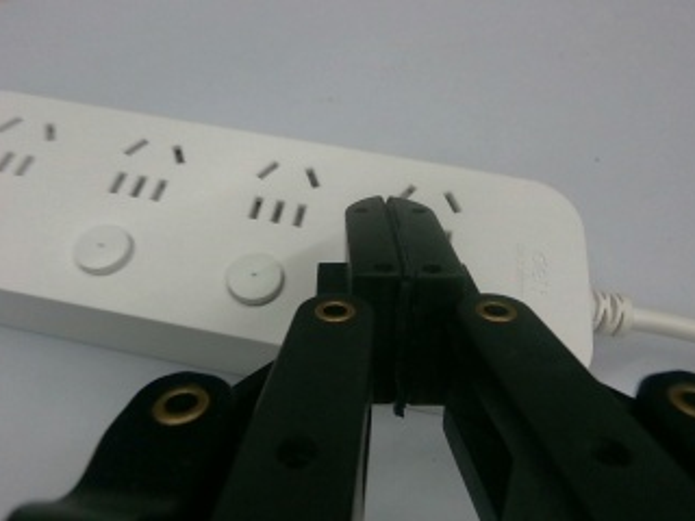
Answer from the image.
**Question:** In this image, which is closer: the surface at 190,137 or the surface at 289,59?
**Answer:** surface at 190,137

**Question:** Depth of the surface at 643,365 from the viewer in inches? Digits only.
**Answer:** 6

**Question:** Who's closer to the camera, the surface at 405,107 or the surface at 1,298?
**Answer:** surface at 1,298

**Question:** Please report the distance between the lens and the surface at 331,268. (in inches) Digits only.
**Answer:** 4

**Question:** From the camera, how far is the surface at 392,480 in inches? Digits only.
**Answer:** 5

